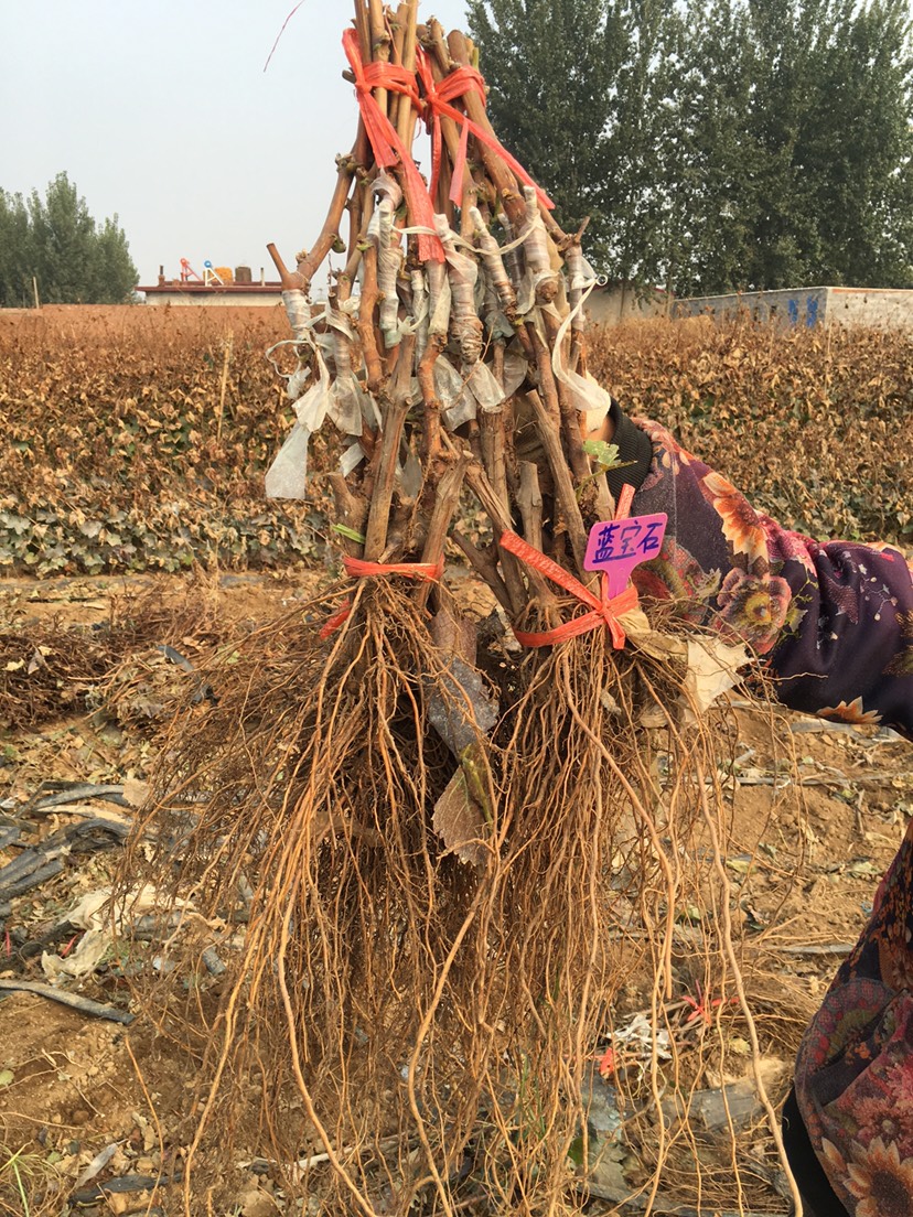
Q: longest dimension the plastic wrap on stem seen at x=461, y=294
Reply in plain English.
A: About 104 millimeters.
